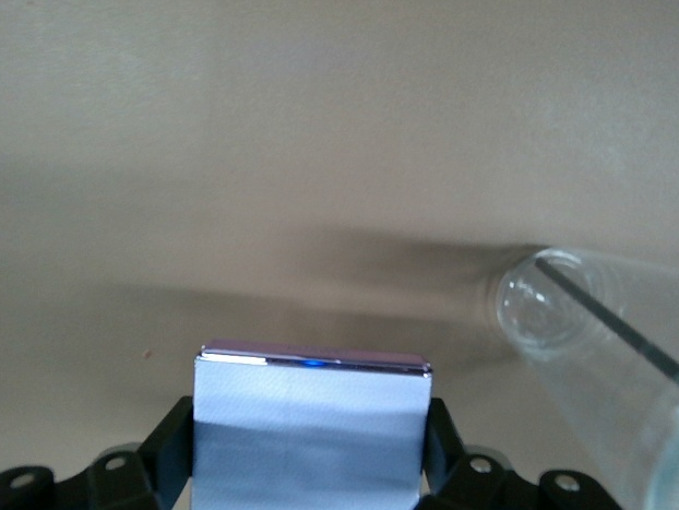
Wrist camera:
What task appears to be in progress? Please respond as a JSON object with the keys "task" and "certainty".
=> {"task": "holding a flat-sided, pale blue object between the gripper's jaws above a plain surface, possibly to move or place it", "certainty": "low"}
how far between the spot @ <312, 434> and the spot at <36, 411>
=> Straight line: 0.203 metres.
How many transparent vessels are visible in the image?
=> There is one transparent vessel visible.
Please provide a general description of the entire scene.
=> The image shows a plain, greyish-beige surface with soft shadows falling across it. At the bottom, black gripper parts flank a pale blue, flat-sided object with a dark, shiny top edge. To the right stands a clear vessel with a thin, dark stick-like item inside it.
Estimate the real-world distance between the spot at <398, 471> and the spot at <640, 436>.
=> Around 0.213 metres, point to point.
